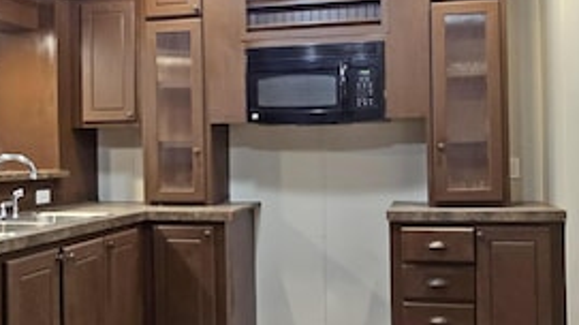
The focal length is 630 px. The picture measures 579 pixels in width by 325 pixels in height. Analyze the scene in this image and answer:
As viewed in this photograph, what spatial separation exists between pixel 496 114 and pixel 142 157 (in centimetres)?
217

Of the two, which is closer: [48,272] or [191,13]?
[48,272]

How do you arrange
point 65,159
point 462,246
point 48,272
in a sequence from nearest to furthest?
point 48,272, point 462,246, point 65,159

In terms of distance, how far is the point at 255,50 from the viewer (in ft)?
11.4

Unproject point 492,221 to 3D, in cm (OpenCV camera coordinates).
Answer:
(97, 28, 303)

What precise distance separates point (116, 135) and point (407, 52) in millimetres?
1960

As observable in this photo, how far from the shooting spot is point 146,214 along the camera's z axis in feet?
11.2

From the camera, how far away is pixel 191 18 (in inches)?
139

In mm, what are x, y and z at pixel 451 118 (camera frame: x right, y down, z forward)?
(840, -228, 3263)

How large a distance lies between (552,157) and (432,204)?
0.65 metres

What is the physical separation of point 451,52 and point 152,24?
166 centimetres

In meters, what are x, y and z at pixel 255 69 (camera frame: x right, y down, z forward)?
(-0.19, -0.51, 3.47)

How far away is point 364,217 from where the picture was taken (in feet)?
12.2

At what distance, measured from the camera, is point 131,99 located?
3.82 metres

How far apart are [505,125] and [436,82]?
407 millimetres

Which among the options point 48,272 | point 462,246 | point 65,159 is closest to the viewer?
point 48,272

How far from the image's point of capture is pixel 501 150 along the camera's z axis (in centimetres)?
320

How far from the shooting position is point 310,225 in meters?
3.79

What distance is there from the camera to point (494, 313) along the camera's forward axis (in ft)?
9.97

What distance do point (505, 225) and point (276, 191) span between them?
138 centimetres

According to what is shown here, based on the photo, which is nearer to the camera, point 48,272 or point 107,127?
point 48,272

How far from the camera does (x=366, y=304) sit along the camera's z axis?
3733 mm

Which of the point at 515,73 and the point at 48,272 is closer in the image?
the point at 48,272
